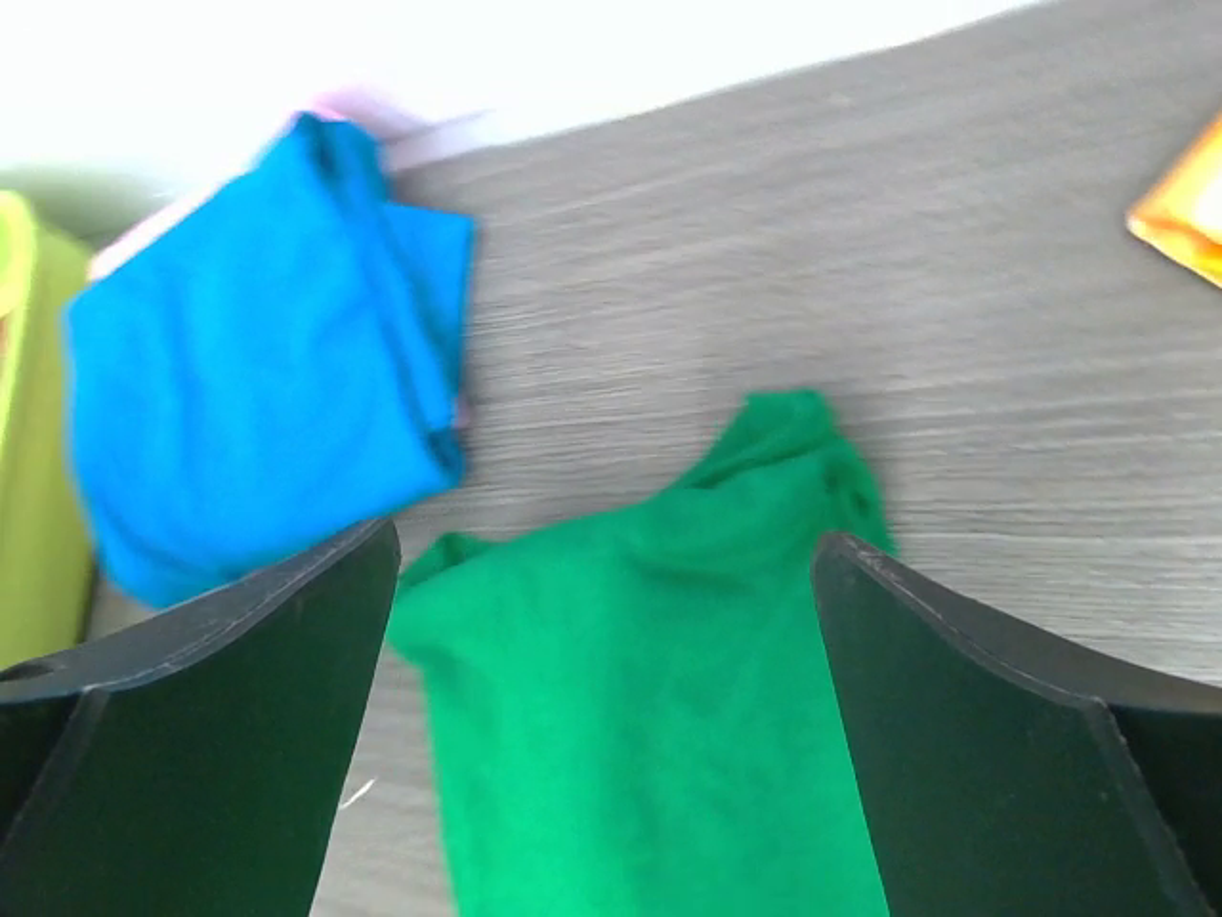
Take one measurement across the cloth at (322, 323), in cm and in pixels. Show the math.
Physical size ≈ 23.2 cm
Edge pixels: (71, 431), (468, 261)
Size in pixels = √((468 − 71)² + (431 − 261)²) = 432 px
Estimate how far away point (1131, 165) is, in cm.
25.1
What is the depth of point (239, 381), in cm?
36.5
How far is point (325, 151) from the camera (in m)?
0.366
